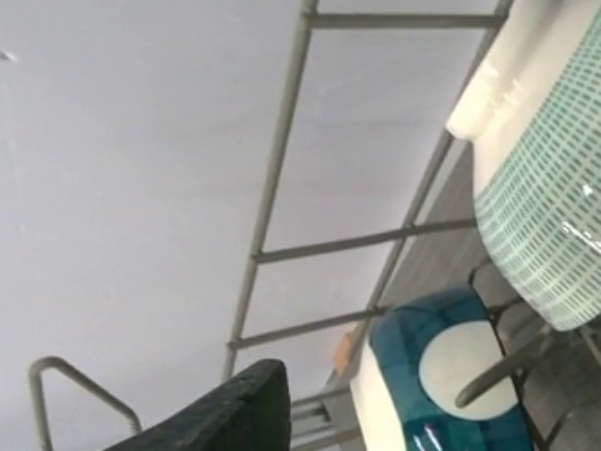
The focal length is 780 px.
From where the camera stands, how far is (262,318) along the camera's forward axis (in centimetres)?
63.6

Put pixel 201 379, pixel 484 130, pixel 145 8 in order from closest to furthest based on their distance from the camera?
1. pixel 484 130
2. pixel 145 8
3. pixel 201 379

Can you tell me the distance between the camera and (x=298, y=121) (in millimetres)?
455

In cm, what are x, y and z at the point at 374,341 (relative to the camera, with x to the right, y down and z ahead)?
(3.1, 4.8, 32.4)

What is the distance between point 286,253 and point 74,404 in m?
0.313

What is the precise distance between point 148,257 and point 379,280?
0.174 meters

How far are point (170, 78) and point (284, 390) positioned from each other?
281 mm

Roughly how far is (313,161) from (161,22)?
0.462 feet

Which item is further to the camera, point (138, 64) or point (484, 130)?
point (138, 64)

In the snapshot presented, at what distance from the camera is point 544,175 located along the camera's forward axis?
0.600 ft

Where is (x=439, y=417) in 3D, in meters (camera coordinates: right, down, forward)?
(0.052, 0.072, 0.286)

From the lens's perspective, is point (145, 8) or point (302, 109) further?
point (302, 109)

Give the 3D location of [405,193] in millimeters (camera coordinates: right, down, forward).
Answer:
(74, -22, 547)

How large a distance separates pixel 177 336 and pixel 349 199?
17.9 centimetres

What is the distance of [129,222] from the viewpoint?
0.487 m

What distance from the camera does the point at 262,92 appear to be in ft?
1.411

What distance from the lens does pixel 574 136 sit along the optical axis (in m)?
0.176

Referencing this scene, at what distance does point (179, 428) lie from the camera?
0.370ft

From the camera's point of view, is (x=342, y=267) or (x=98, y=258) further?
(x=342, y=267)

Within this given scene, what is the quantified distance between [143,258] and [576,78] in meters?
0.382

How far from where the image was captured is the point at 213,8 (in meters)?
0.377

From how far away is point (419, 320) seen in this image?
0.314 m

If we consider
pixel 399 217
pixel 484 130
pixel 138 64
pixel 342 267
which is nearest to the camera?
pixel 484 130
